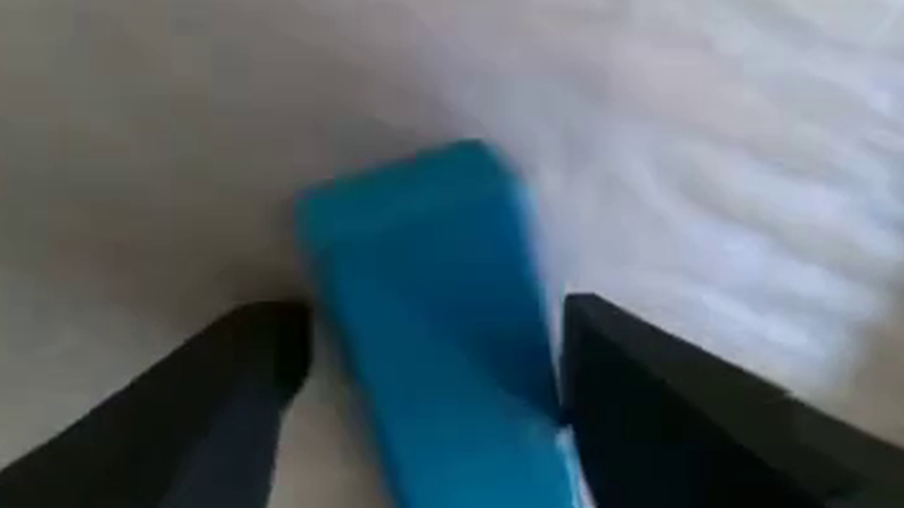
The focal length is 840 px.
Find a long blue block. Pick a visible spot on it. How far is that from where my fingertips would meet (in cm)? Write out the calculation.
Where the fingertips would meet: pixel (411, 351), depth ≈ 10.9 cm
Long blue block: pixel (412, 225), depth ≈ 8.9 cm
Forward = object depth − fingertip depth = 8.9 − 10.9 = -2.0 cm
Right of the fingertips ≈ -0.2 cm
Down from the fingertips ≈ -1.7 cm
Total distance = √(forward² + right² + down²) = √((-2.0)² + (-0.2)² + (-1.7)²) = 2.6 cm
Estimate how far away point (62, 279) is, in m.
0.097
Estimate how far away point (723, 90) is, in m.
0.101
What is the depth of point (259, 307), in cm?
10.1
